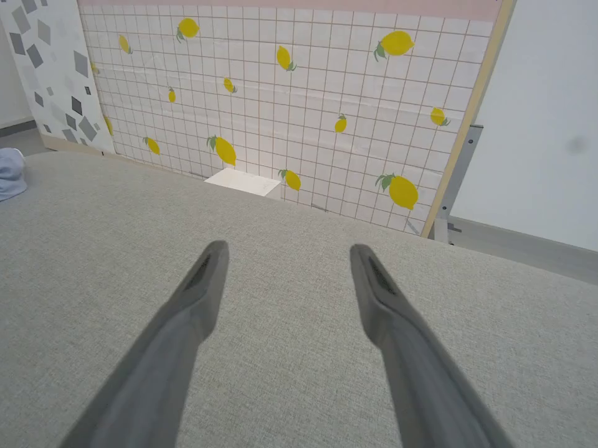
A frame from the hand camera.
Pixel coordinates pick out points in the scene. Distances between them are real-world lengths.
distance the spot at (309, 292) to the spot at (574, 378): 21.8 cm
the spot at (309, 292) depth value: 27.9 cm
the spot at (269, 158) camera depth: 91.1 cm
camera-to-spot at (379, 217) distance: 85.8 cm
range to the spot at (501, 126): 79.9 cm
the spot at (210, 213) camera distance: 37.6 cm
